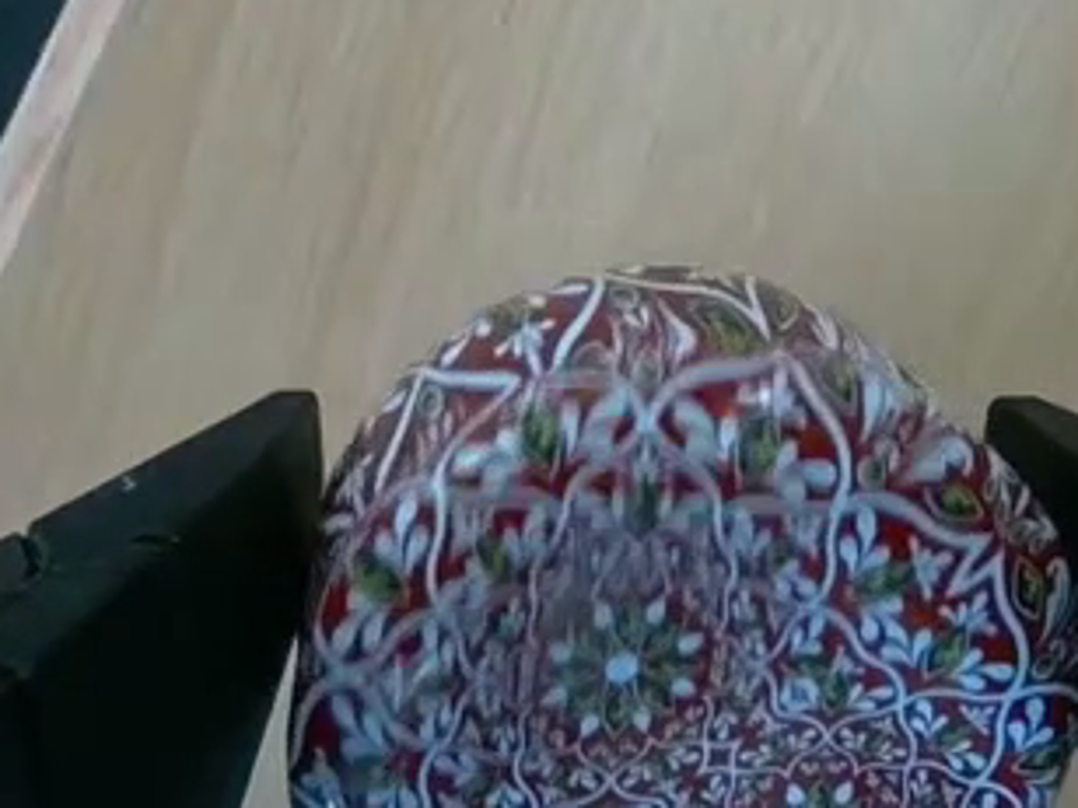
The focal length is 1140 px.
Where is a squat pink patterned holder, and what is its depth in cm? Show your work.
Position in the image: (694, 613)
Endpoints: (313, 578), (1072, 578)
Size in pixels = 1072 - 313 = 759 px
Actual size ≈ 5.6 cm
Depth = focal length · actual size / size in pixels = 1140 · 5.6 / 759 = 8.4 cm
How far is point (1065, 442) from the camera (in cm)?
9.4
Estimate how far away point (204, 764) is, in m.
0.080
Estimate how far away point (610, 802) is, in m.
0.080
